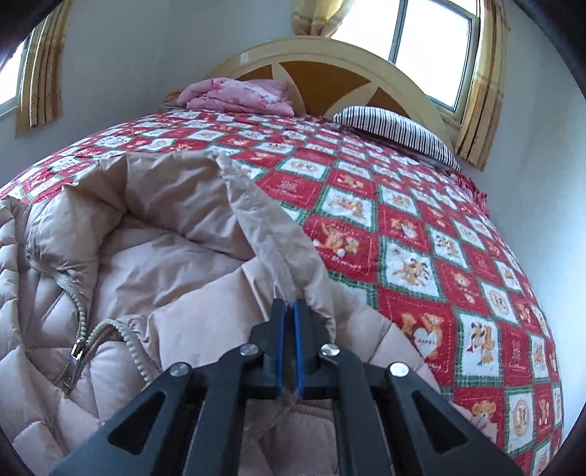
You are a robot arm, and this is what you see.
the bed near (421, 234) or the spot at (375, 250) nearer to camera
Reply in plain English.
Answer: That's the spot at (375, 250).
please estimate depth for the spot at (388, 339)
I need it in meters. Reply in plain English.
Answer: Around 0.114 metres.
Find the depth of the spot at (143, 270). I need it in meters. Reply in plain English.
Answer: It's roughly 0.121 metres from the lens.
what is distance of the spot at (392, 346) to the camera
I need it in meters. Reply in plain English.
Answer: Its depth is about 0.111 metres.
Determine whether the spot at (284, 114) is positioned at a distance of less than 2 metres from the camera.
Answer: Yes.
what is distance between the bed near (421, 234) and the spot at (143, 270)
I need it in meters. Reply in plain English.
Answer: Best guess: 0.324 metres.
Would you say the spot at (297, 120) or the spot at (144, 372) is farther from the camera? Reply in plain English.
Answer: I'd go with the spot at (297, 120).
